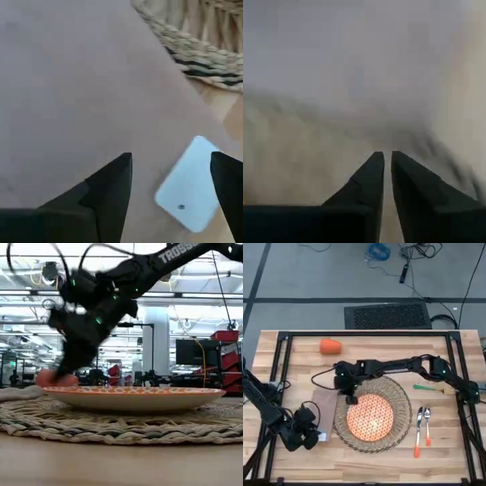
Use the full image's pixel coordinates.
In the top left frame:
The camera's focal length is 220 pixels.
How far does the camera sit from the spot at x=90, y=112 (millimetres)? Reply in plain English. Relative to the camera, the spot at x=90, y=112 sits at a depth of 128 millimetres.
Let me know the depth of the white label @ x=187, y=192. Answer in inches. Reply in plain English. The estimated depth of the white label @ x=187, y=192 from the camera is 5.4 inches.
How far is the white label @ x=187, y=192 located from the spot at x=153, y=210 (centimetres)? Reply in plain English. The white label @ x=187, y=192 and the spot at x=153, y=210 are 2.6 centimetres apart.
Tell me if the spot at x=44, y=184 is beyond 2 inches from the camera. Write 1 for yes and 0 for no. 1
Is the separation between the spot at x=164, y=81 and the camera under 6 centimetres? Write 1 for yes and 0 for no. 0
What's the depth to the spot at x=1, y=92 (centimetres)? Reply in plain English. Along the camera's viewing axis, the spot at x=1, y=92 is 11.7 centimetres out.
